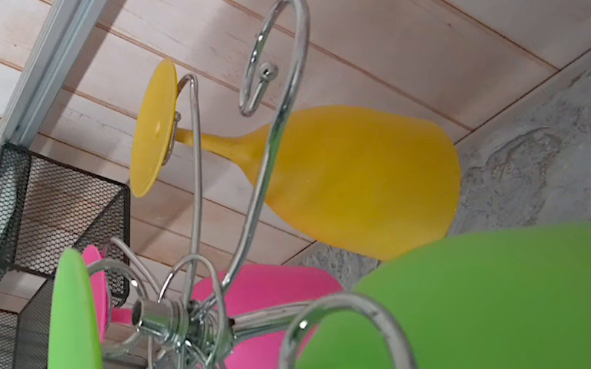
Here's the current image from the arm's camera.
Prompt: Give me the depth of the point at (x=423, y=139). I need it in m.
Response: 0.316 m

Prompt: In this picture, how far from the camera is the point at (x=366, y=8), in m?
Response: 0.434 m

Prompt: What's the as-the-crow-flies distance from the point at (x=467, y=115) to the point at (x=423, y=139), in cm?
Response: 24.9 cm

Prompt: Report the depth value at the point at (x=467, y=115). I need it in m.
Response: 0.548 m

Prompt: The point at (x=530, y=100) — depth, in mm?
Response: 515 mm

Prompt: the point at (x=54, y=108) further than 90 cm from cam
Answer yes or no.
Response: no

